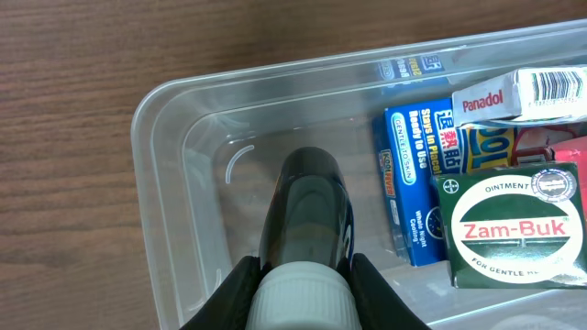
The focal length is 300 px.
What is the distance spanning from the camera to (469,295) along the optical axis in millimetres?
219

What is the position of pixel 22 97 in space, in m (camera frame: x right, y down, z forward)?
(-0.178, -0.044, 0.193)

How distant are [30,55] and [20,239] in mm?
120

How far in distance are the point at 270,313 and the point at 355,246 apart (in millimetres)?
154

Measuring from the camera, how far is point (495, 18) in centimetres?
23.8

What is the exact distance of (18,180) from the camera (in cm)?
18.9

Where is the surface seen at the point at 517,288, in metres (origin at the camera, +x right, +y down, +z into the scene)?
(0.115, 0.063, 0.152)

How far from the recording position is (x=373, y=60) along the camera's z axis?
12.1cm

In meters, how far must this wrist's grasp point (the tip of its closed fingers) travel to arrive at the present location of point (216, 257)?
0.120

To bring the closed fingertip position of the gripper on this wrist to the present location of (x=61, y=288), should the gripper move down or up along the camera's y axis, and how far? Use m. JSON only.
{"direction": "down", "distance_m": 0.045}

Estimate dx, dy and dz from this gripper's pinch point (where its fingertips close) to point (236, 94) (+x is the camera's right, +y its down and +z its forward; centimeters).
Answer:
(-2.3, -6.3, 2.8)

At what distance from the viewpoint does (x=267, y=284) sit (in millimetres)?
74

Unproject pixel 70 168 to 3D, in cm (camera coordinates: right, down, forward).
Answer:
(-14.8, 0.2, 19.3)

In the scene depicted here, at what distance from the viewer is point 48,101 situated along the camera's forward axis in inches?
7.66

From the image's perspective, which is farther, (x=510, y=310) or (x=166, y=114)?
(x=510, y=310)

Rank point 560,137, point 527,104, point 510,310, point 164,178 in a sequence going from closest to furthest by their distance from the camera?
1. point 164,178
2. point 527,104
3. point 560,137
4. point 510,310

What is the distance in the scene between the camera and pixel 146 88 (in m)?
0.202

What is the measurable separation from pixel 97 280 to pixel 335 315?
0.190 m

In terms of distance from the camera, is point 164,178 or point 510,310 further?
point 510,310

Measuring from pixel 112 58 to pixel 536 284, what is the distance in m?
0.285

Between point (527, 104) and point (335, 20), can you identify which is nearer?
point (527, 104)

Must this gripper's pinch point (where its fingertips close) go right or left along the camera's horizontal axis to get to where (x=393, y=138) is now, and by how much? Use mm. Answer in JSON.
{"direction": "right", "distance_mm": 62}

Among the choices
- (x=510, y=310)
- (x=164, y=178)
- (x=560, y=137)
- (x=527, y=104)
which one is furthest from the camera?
(x=510, y=310)

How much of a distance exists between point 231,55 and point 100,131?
0.102 metres

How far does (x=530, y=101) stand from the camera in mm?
141

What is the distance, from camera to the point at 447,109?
0.190 meters

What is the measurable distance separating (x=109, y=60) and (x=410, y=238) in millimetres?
230
